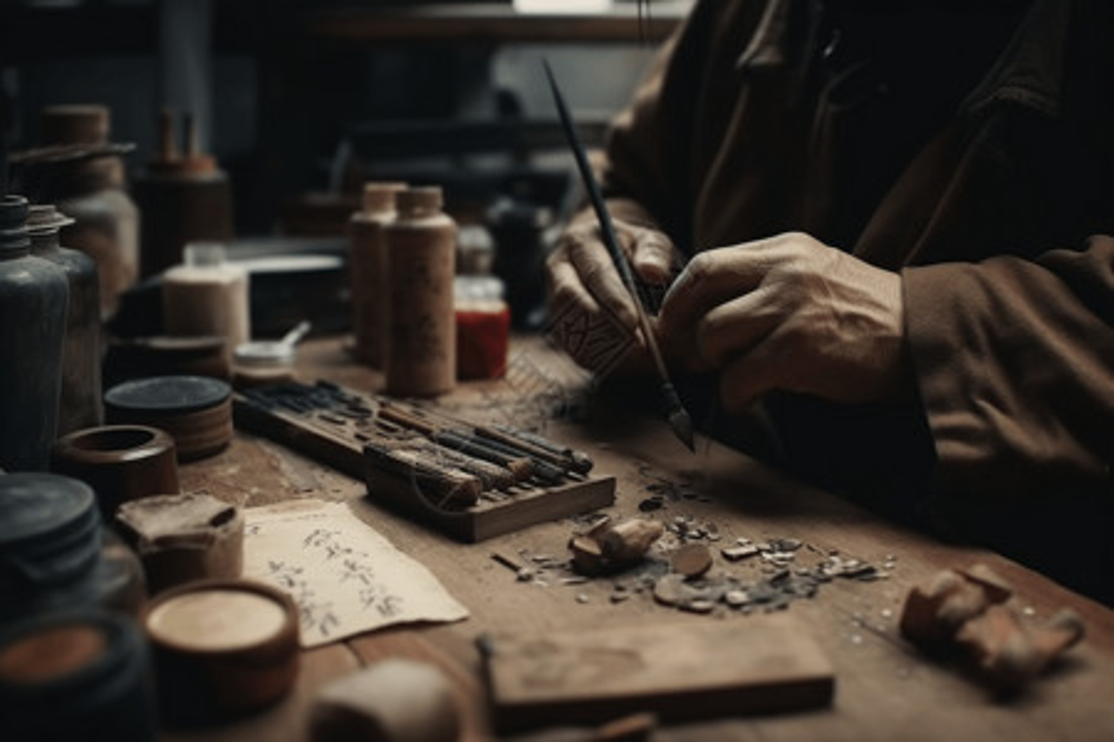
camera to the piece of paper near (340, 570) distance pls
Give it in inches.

30.1 inches

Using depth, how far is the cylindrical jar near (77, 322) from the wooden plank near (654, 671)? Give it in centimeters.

36.6 centimeters

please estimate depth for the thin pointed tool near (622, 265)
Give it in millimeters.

928 millimeters

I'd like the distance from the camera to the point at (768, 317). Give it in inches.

33.1 inches

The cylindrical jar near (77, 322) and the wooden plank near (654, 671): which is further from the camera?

the cylindrical jar

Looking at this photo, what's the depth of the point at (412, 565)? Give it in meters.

0.770 meters

